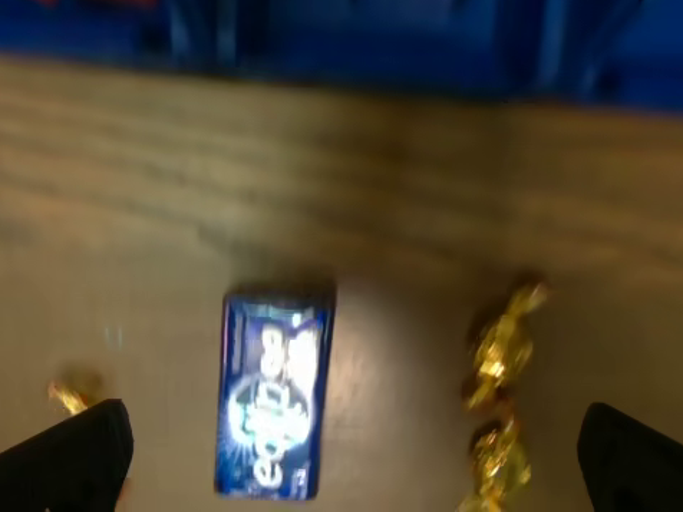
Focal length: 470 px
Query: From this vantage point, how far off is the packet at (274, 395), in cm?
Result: The packet at (274, 395) sits 16.6 cm from the camera.
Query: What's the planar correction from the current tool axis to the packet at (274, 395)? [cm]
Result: The alignment correction needed for the packet at (274, 395) in the gripper frame is 3.2 cm left and 4.8 cm down.
